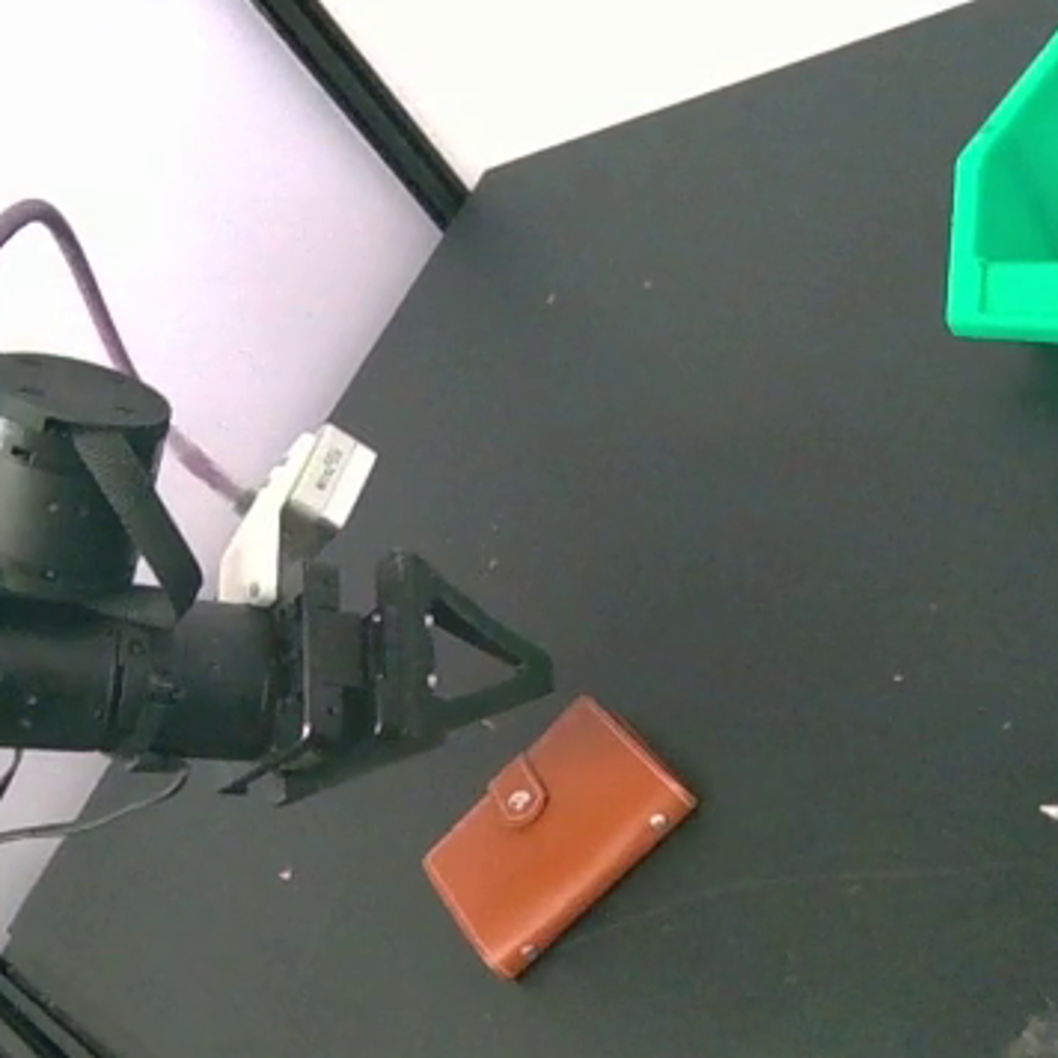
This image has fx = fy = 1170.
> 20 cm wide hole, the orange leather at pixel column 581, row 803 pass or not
yes
